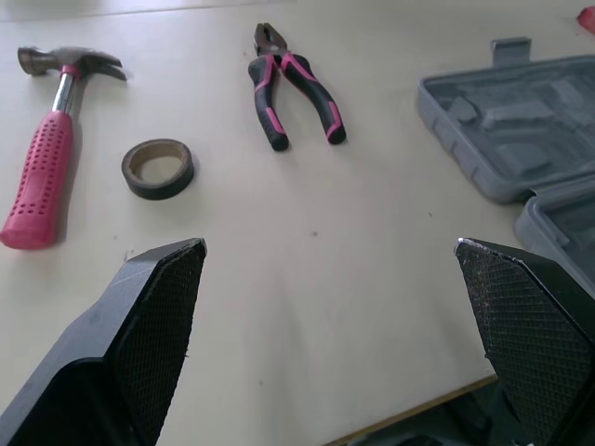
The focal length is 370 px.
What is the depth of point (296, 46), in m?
0.326
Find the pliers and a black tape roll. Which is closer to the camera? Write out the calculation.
Pliers: at (273, 55), depth ≈ 30.0 cm
Black tape roll: at (152, 149), depth ≈ 23.6 cm
Comparison: 23.6 < 30.0
Closer to the camera: black tape roll
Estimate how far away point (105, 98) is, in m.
0.268
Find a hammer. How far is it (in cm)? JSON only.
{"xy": [30, 227], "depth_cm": 19.0}
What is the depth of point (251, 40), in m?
0.326
